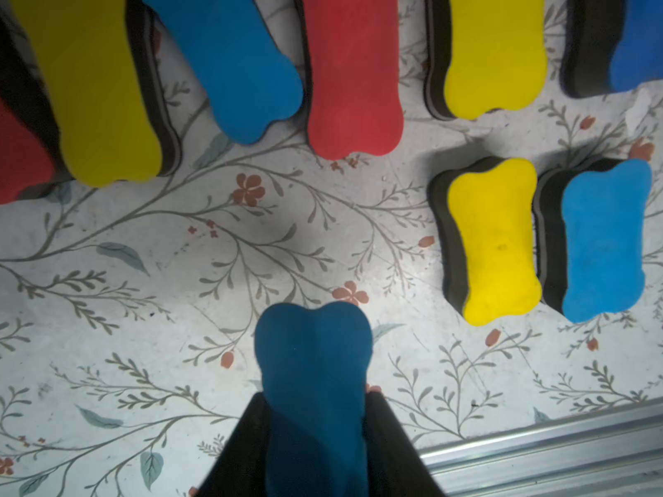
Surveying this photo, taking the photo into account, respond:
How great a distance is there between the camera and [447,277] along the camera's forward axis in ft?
0.493

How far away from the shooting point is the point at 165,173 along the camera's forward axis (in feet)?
0.379

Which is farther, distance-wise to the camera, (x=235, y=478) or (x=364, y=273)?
(x=364, y=273)

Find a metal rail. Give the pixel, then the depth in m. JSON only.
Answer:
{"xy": [562, 448], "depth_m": 0.198}

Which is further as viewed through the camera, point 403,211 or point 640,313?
point 640,313

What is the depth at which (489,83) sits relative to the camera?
11.0 centimetres

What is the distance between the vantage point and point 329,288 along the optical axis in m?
0.149

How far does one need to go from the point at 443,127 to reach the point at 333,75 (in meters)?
0.059

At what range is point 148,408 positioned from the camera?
16.1cm

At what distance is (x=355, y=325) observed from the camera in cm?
8.8

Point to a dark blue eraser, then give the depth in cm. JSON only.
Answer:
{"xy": [312, 365], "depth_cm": 8.5}

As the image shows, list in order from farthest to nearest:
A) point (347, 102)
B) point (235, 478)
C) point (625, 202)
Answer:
point (625, 202), point (347, 102), point (235, 478)

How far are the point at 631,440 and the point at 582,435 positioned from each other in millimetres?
35

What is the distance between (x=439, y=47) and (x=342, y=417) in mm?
128

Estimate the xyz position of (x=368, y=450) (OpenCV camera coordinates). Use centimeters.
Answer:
(1.0, 5.5, 8.1)

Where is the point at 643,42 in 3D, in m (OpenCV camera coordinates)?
(0.113, -0.071, 0.109)

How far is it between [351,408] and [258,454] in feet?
0.091

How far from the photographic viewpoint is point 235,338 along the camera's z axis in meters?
0.153

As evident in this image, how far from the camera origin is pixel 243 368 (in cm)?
15.9
